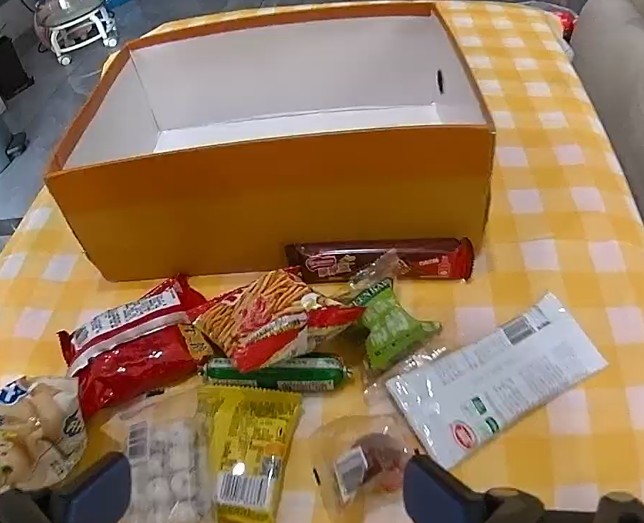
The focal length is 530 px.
[request] Distance from camera: which is greater, the spot at 196,53 or the spot at 74,361? Format: JSON
[reply] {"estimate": "spot at 196,53"}
[request] At what distance from the camera does the spot at 103,55 appear? Give it in cm. Format: JSON
[reply] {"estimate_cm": 177.8}
[request] Depth to the spot at 139,198, please. Give it in cm. Format: JSON
[reply] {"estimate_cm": 33.8}
[request] distance from camera to the spot at 402,130? Give it in cm. Format: JSON
[reply] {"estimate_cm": 30.1}
[request] Less than 15 cm from the camera: is that where the spot at 605,247 is? Format: JSON
[reply] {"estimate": false}
[request] How much is the distance from the spot at 605,247 to the spot at 103,55? Give it in cm. Format: JSON
[reply] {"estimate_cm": 189.7}
[request] How far away from the viewer does the spot at 413,335 sit? Give it in cm. Format: JSON
[reply] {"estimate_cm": 31.0}
[request] Measure the spot at 402,130 to the spot at 413,335, straight line. Give it in cm. Format: JSON
[reply] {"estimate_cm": 11.9}
